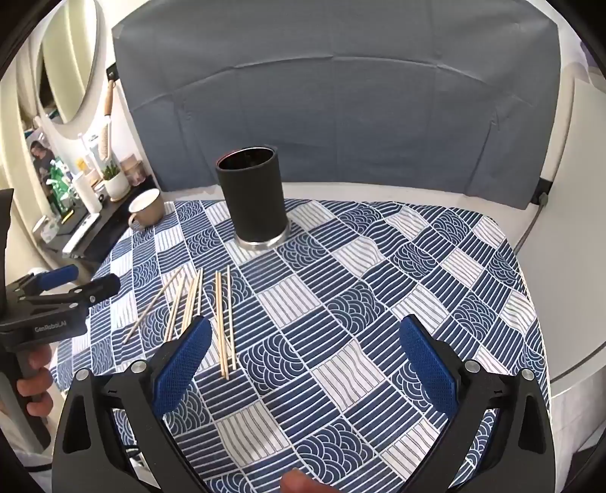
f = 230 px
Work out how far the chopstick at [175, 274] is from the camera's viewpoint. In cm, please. Depth: 40.2 centimeters.
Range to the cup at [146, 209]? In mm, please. It's roughly 482 millimeters from the lens.
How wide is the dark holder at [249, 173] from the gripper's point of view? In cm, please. Around 9.8 centimeters, I'd say.
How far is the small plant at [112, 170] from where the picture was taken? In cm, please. 49.6 centimeters, roughly.
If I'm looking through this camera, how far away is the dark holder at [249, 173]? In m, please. Maybe 0.329 meters.
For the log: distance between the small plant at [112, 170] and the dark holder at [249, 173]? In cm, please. Best guess: 53.6 centimeters.
